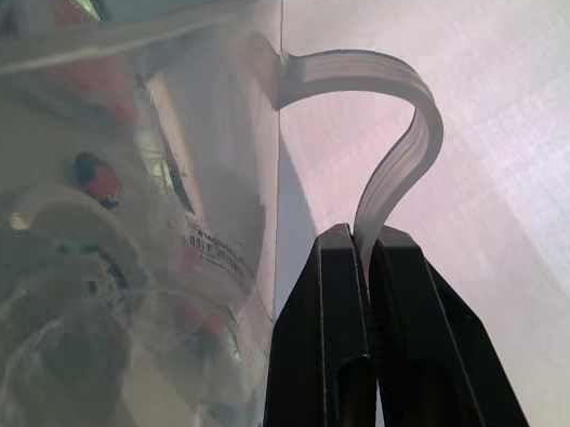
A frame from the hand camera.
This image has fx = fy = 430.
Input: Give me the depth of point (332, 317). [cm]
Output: Roughly 6.8 cm.
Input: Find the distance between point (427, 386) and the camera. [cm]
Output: Roughly 6.2 cm.
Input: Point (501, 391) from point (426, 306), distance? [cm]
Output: Roughly 1.8 cm.
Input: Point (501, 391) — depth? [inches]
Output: Roughly 2.5 in.
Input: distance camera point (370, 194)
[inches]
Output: Roughly 3.5 in.
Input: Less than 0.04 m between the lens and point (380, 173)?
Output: No.
